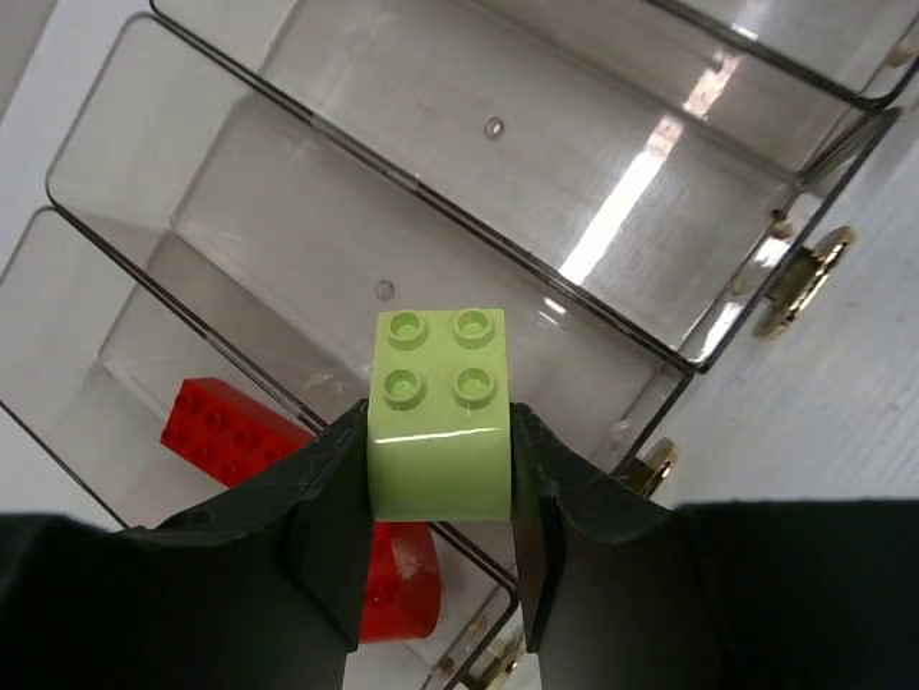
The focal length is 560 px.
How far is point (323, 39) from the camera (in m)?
0.246
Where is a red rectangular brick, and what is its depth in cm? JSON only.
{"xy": [231, 433], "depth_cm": 23.2}
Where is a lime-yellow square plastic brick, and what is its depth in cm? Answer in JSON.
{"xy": [438, 410], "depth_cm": 12.5}
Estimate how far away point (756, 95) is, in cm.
20.1
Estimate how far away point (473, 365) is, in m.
0.126
